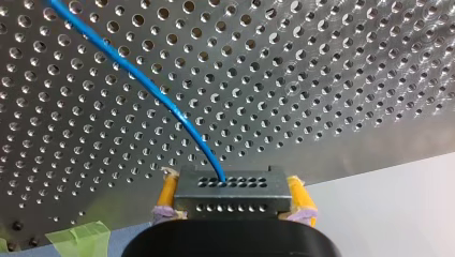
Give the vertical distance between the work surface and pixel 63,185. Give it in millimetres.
0 millimetres
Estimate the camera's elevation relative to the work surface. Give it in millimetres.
258 millimetres
